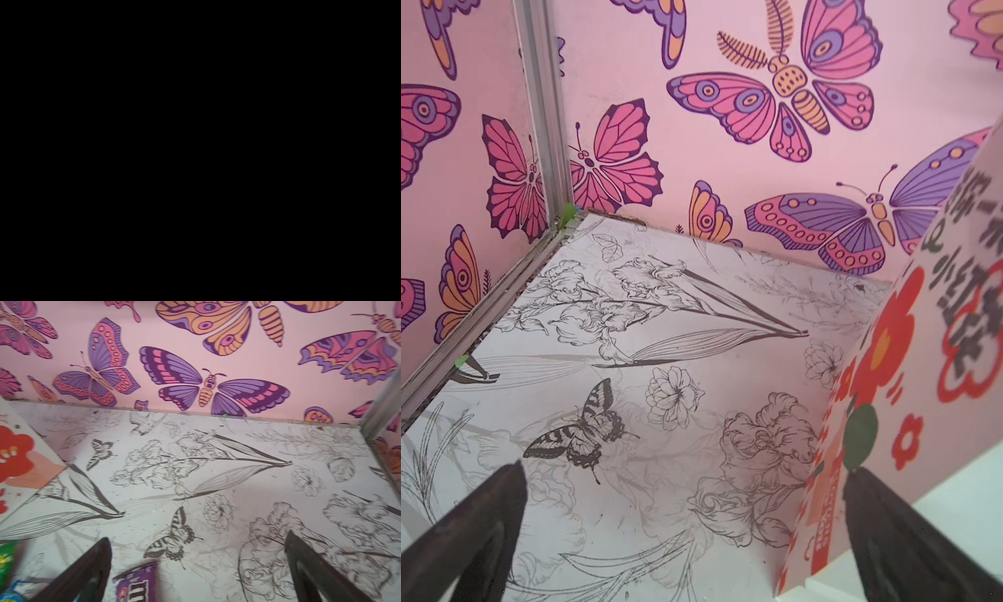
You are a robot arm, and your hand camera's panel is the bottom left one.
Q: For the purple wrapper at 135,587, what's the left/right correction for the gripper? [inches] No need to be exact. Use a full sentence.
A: The arm's lateral step to align the jaws with the purple wrapper at 135,587 is 3 in to the left.
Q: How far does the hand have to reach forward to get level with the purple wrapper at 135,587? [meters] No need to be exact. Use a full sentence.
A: Moving straight along its axis, the tool tip reaches the level of the purple wrapper at 135,587 after 0.06 m.
